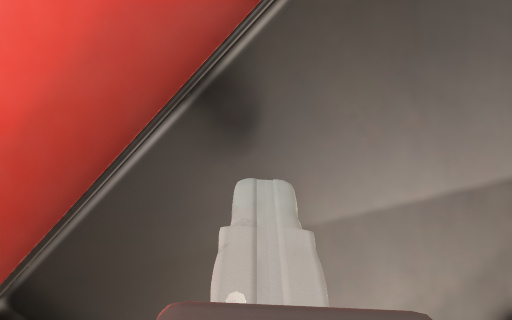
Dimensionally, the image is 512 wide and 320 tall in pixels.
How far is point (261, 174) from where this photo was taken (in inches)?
7.29

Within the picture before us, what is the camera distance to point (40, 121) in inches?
7.09

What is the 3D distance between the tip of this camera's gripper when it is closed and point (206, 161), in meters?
0.031

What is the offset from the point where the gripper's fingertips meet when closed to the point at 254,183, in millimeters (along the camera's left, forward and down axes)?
(3, -9, -6)

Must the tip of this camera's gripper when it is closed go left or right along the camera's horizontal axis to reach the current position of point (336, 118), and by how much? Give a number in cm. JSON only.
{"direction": "right", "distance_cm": 2.9}

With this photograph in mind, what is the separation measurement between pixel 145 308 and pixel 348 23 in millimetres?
155

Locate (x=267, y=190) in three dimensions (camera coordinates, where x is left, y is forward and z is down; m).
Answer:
(-0.004, 0.155, 0.011)

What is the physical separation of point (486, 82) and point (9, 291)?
0.225m

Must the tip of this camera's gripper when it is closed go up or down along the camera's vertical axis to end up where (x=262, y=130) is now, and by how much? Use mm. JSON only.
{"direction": "up", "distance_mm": 27}

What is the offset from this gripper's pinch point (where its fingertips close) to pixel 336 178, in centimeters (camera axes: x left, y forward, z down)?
(-3.1, 1.8, -0.7)

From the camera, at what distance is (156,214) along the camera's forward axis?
0.192m

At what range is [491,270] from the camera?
0.202m

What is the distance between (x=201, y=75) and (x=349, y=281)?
12.1cm

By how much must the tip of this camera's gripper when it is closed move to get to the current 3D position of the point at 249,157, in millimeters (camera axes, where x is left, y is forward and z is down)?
(5, 14, -16)

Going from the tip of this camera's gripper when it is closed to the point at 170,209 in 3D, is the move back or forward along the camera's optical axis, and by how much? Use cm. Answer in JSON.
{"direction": "forward", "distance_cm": 2.3}

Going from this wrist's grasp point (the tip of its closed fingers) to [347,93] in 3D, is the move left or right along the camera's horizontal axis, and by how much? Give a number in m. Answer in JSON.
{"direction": "right", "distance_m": 0.033}

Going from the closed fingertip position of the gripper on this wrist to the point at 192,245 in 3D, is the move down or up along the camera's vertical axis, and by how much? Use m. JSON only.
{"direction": "down", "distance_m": 0.023}

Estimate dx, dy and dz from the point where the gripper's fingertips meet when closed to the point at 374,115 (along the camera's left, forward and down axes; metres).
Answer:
(-0.044, 0.008, -0.033)

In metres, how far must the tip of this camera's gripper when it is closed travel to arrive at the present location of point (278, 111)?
0.035

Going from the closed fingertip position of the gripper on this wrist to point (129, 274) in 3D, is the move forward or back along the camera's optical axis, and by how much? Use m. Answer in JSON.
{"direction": "forward", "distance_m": 0.035}
